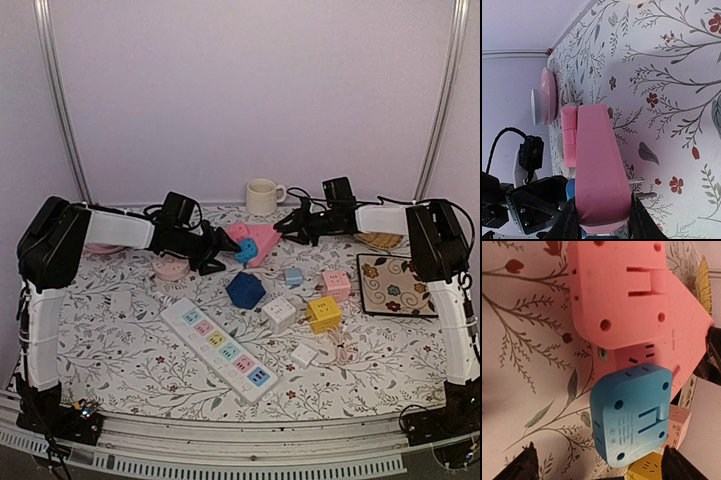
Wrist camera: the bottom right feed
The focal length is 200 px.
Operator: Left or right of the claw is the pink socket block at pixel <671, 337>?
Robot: Right
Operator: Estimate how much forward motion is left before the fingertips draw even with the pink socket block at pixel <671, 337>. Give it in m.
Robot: 0.065 m
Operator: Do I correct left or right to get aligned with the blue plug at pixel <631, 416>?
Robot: Right
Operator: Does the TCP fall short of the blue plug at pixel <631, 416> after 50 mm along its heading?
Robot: Nope
